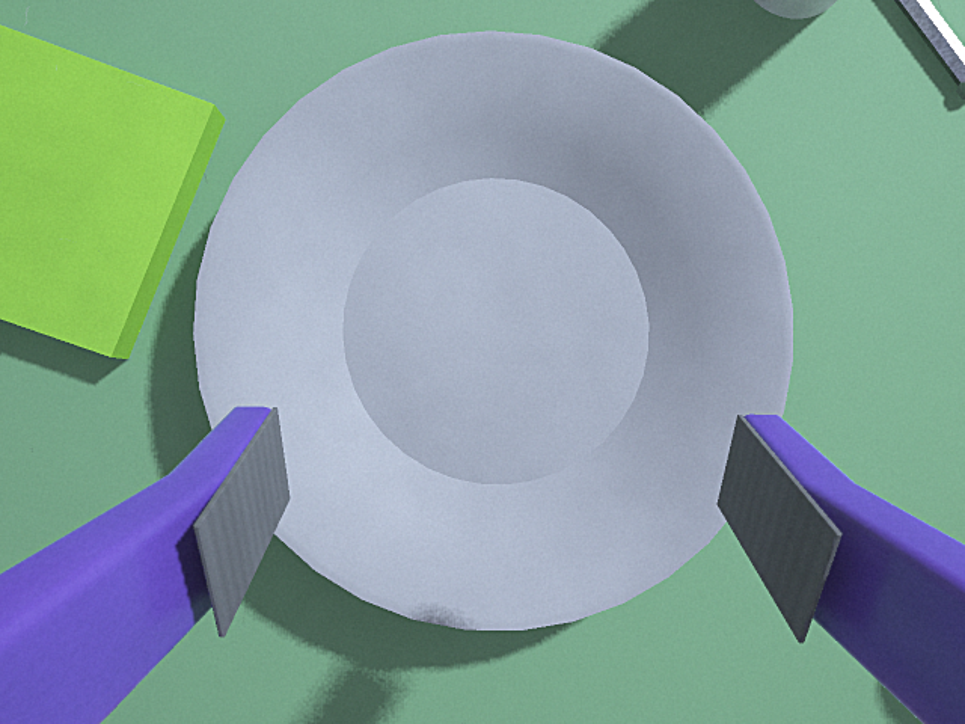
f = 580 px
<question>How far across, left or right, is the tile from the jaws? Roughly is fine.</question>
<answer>12 cm to the left</answer>
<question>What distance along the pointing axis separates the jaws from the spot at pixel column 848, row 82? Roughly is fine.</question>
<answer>13 cm</answer>
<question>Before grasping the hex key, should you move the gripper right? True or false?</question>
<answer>True</answer>
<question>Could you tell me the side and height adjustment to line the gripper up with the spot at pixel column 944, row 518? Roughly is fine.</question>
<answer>15 cm to the right, then 7 cm down</answer>
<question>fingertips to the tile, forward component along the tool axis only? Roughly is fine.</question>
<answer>9 cm</answer>
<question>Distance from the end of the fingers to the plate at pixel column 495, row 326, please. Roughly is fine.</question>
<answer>8 cm</answer>
